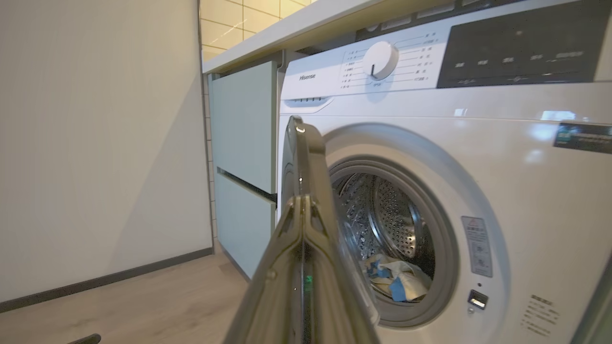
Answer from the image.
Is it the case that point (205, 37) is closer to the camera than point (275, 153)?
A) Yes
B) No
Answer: B
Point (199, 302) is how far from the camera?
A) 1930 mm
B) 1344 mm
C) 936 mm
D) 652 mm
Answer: C
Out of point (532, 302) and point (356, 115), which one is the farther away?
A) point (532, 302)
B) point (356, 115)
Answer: B
